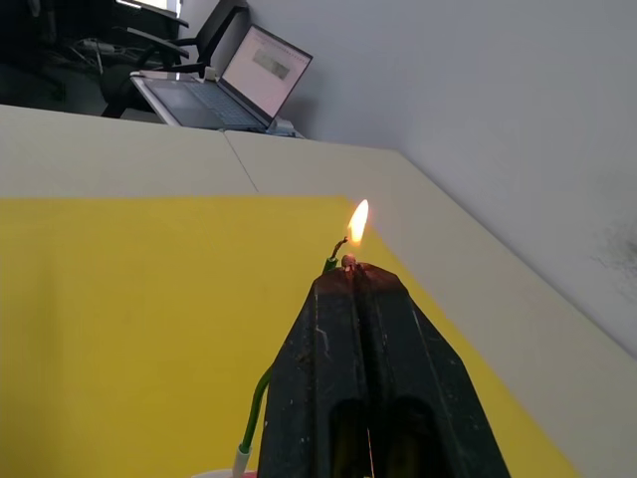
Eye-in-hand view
[request] From where this photo was taken, how far away is point <273, 63>? Roughly is fine. Reply in plain English.
[reply] The depth is 1120mm.
[request] Report the depth value at point <61, 320>. Roughly is fine. Reply in plain English.
[reply] 261mm.
[request] Find the depth of point <413, 346>. Roughly is fine. Reply in plain English.
[reply] About 67mm from the camera.
[request] How far back from the lens is point <476, 233>? Roughly is fine. Reply in plain English.
[reply] Its depth is about 655mm.
